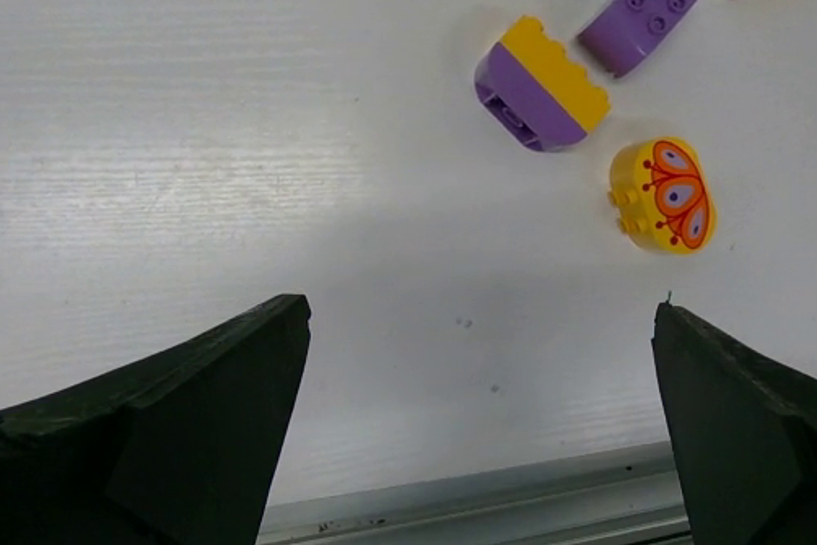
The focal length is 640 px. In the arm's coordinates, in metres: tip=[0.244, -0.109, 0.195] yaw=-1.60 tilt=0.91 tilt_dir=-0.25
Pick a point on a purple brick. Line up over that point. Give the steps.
Purple brick: pixel (624, 34)
Where the gripper would land: (398, 274)
Error right in the image ≈ 0.106 m
Error up in the image ≈ 0.119 m
Image right, in the arm's axes = (cos(yaw), sin(yaw)) = (cos(-1.60), sin(-1.60)) = (-0.029, -1.000)
Image up, in the arm's axes = (-sin(yaw), cos(yaw)) = (1.000, -0.029)
Move = error right × image right + error up × image up = 0.106 × (-0.029, -1.000) + 0.119 × (1.000, -0.029) = (0.116, -0.109) m
Target = tip + move = (0.244, -0.109) + (0.116, -0.109) = (0.360, -0.218) m
Distance to move = √(0.116² + (-0.109)²) = 0.159 m
Already lined up (within 0.02 m)? 0.159 ≥ 0.02, so no
